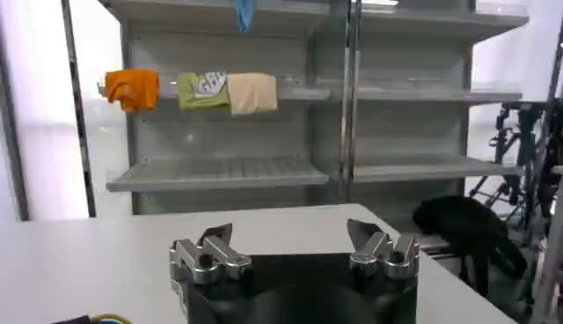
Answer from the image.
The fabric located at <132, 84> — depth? 42.0 inches.
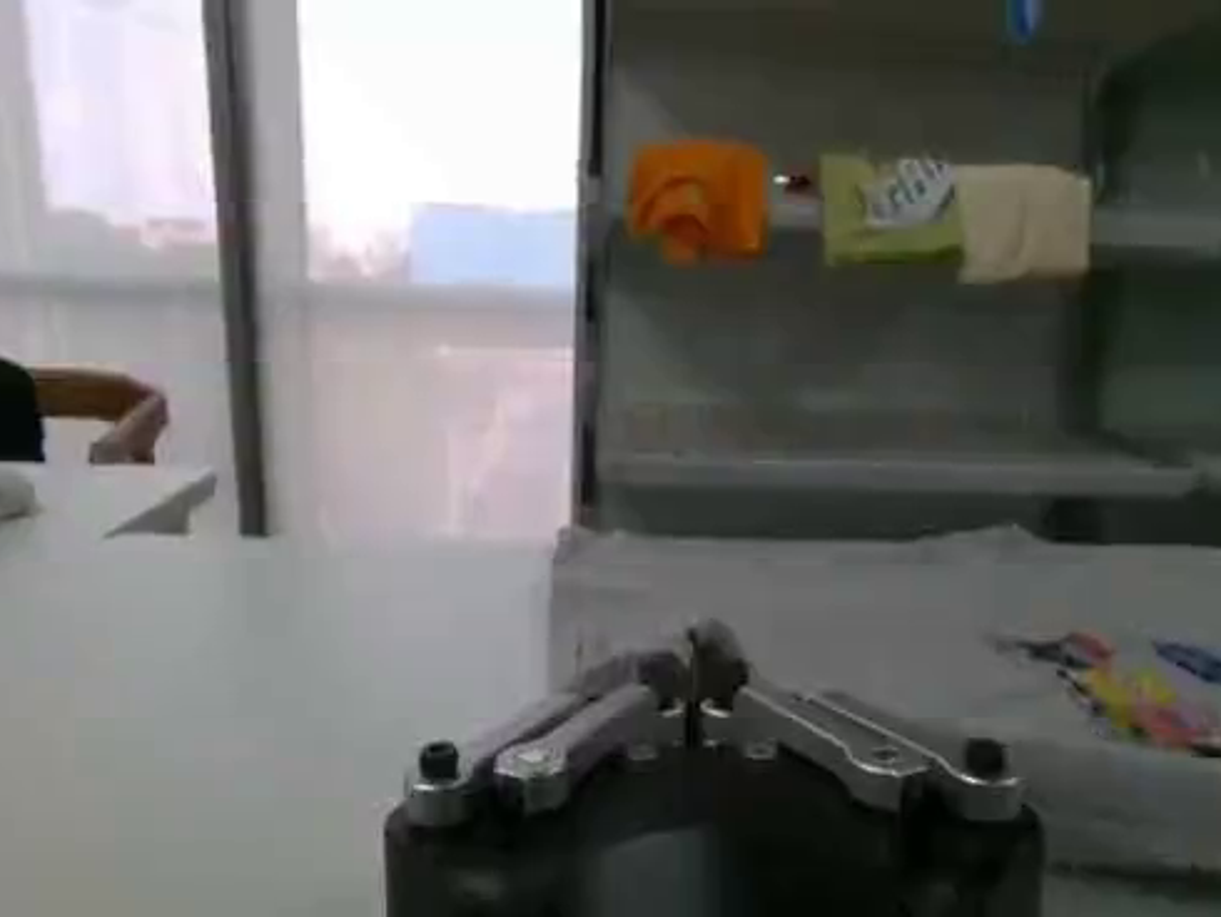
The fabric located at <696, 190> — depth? 41.9 inches.
